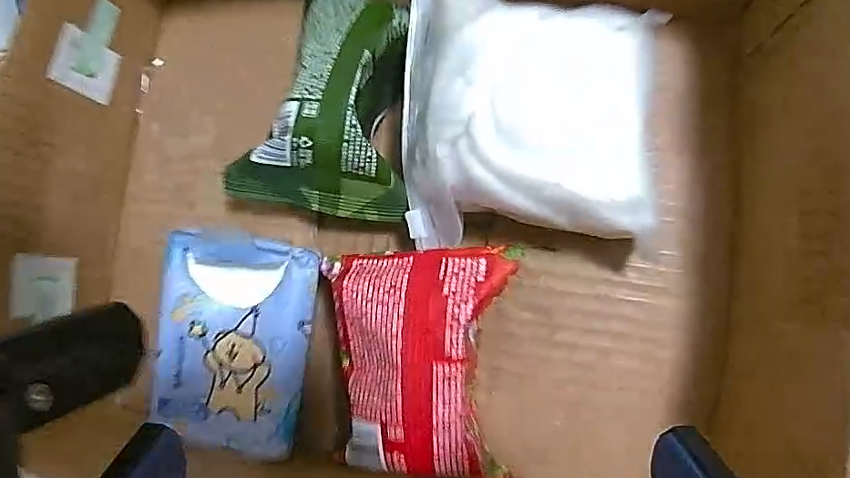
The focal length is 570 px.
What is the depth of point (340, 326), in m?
0.224
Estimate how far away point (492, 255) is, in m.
0.208
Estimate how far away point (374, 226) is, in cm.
25.3
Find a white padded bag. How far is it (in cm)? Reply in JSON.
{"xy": [536, 114], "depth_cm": 18.9}
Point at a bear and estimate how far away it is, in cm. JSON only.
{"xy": [232, 345], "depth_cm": 22.0}
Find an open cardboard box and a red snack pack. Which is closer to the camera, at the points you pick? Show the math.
Open cardboard box: at (785, 231), depth ≈ 18.5 cm
Red snack pack: at (415, 361), depth ≈ 20.7 cm
Compare the depths: 18.5 < 20.7
Closer: open cardboard box
